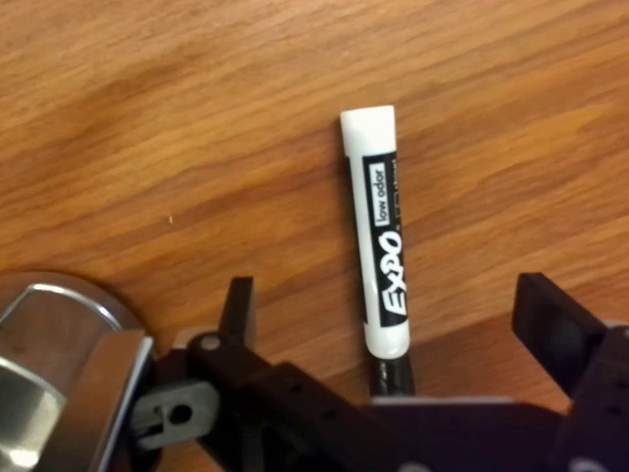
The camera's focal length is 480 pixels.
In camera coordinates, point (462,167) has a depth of 0.184 m.
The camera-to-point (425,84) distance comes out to 0.176 m.
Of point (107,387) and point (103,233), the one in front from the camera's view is point (107,387).
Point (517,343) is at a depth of 0.204 m.
